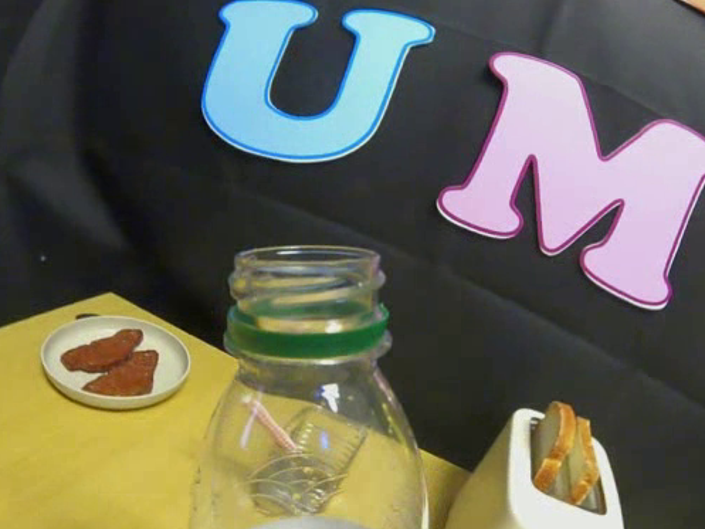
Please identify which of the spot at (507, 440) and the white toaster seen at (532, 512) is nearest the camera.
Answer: the white toaster seen at (532, 512)
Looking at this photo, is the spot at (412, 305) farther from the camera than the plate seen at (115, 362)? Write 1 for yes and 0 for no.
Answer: 1
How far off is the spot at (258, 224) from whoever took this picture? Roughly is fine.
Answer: 70 cm
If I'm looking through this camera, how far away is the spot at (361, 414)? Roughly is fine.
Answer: 9 cm
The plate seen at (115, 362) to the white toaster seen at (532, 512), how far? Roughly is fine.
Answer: 53 cm
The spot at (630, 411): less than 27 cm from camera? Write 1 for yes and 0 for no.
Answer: 0
